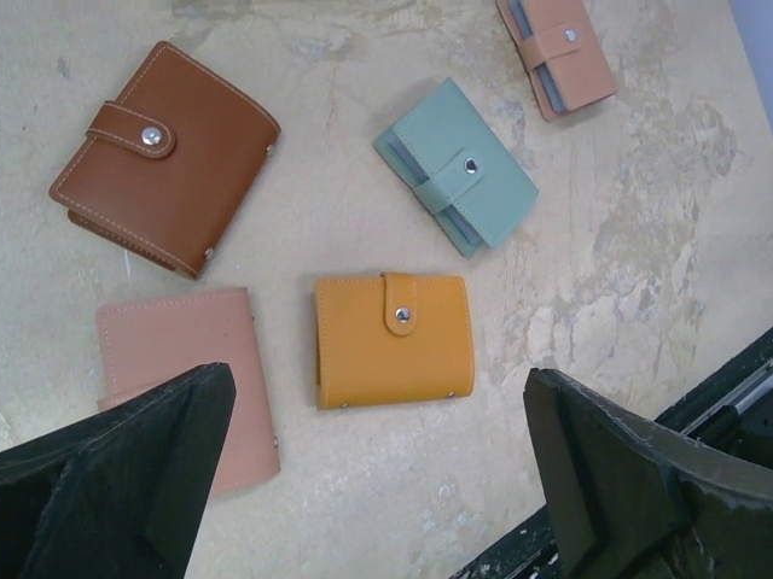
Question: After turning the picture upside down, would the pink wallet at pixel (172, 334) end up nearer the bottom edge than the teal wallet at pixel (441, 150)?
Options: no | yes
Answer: no

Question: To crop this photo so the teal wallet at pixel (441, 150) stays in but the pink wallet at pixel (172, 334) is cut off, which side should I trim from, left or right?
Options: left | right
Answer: left

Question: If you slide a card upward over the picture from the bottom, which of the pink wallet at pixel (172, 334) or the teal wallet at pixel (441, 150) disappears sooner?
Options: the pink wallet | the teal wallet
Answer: the pink wallet

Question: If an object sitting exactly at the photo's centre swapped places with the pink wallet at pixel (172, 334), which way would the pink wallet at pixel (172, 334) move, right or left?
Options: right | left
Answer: right

